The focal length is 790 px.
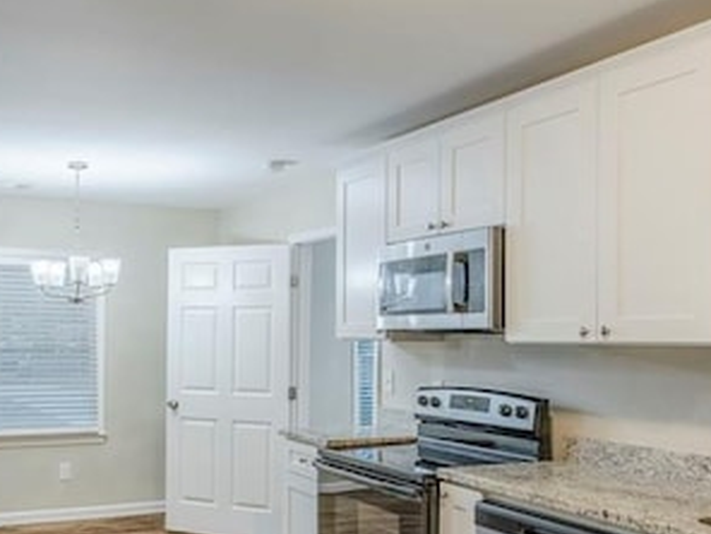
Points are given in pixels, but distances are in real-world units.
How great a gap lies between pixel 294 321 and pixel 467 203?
7.53 ft

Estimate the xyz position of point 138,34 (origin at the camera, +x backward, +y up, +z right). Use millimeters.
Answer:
(-2698, 790, -749)

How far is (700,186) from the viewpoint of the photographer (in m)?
2.65

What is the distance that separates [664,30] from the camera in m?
2.98

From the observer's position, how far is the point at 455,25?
9.18 ft

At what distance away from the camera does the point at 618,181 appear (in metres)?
2.87

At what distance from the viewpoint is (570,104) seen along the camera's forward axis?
3.05m

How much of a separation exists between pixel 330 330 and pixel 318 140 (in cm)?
211

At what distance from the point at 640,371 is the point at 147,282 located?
13.2 ft

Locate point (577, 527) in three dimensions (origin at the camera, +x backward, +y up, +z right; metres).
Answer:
(-2.47, -0.79, 0.65)

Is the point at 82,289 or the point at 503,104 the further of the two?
the point at 82,289

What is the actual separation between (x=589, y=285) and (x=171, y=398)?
356 cm

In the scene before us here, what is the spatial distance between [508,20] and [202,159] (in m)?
2.29

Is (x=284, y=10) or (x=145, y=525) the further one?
(x=145, y=525)

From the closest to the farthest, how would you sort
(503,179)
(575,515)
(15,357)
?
(575,515), (503,179), (15,357)

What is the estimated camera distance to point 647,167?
2791 mm

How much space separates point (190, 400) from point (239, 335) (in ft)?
1.99

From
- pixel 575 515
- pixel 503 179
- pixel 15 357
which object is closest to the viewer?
pixel 575 515

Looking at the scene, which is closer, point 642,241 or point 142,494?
point 642,241

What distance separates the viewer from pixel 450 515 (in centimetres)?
296

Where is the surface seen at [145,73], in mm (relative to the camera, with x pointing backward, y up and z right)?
(-3079, 755, -828)

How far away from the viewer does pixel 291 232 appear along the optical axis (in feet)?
18.3

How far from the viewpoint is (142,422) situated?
6.01 meters
